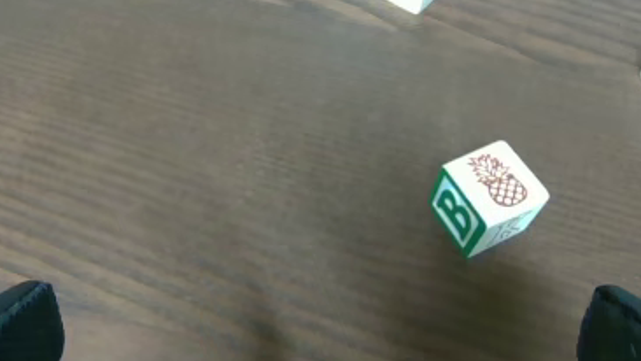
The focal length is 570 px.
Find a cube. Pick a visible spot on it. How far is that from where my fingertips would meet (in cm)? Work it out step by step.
Where the fingertips would meet: at (310, 315), depth ≈ 9.5 cm
Cube: at (489, 193), depth ≈ 21.1 cm
Forward = object depth − fingertip depth = 21.1 − 9.5 = 11.6 cm
Right of the fingertips ≈ 6.5 cm
Down from the fingertips ≈ -0.4 cm
Total distance = √(forward² + right² + down²) = √(11.6² + 6.5² + (-0.4)²) = 13.3 cm
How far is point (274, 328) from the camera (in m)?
0.206
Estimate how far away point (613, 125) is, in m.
0.277
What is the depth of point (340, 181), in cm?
24.6
